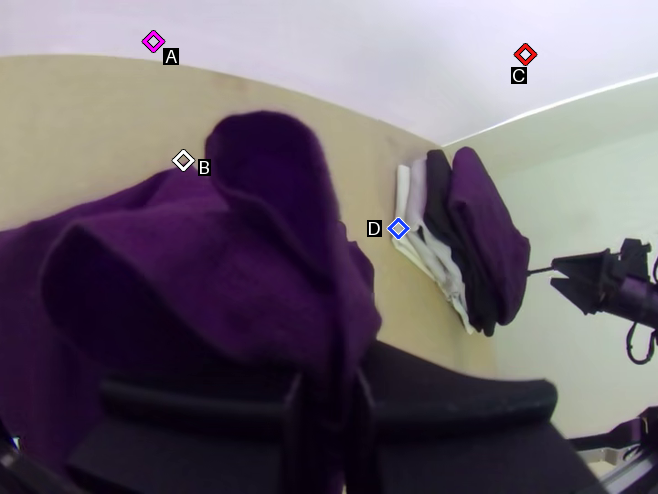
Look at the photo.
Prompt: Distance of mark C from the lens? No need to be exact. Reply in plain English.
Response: The camera is 496mm from mark C.

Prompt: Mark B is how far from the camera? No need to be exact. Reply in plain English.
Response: The depth is 249mm.

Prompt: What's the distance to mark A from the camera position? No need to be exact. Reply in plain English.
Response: Approximately 316mm.

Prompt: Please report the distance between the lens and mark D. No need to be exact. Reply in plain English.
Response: I'd estimate 440mm.

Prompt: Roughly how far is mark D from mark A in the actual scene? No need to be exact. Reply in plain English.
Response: 444mm or so.

